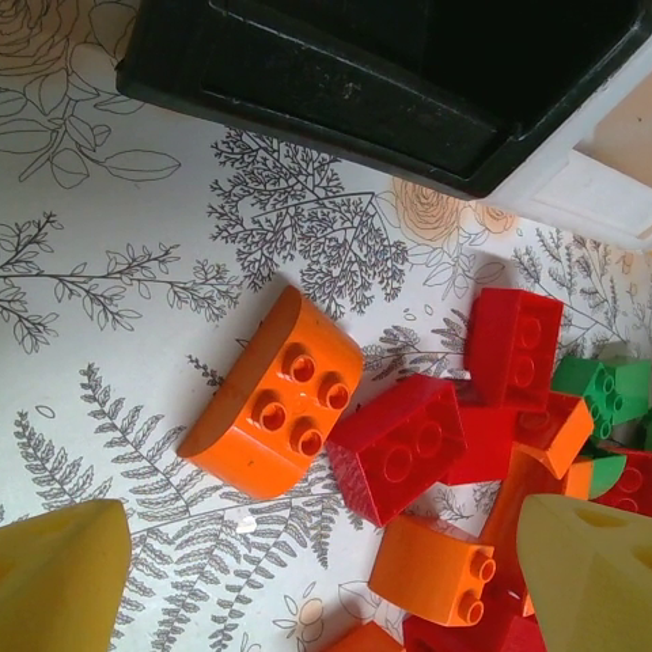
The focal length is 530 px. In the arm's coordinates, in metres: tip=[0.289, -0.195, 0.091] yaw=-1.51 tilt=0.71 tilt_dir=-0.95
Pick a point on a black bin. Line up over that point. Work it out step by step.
Black bin: pixel (325, 101)
Going straight down, the gripper lands at: (171, 425)
Offset right in the image: about 0.030 m
Offset up in the image: about 0.086 m
Image right, in the arm's axes = (cos(yaw), sin(yaw)) = (cos(-1.51), sin(-1.51)) = (0.061, -0.998)
Image up, in the arm's axes = (-sin(yaw), cos(yaw)) = (0.998, 0.061)
Move = offset right * image right + offset up * image up = 0.030 * (0.061, -0.998) + 0.086 * (0.998, 0.061) = (0.088, -0.025) m
Goal = tip + move = (0.289, -0.195) + (0.088, -0.025) = (0.377, -0.220) m
Length of the move = sqrt(0.088^2 + (-0.025)^2) = 0.091 m
Lined up to begin with (within 0.02 m)? 0.091 >= 0.02, so no
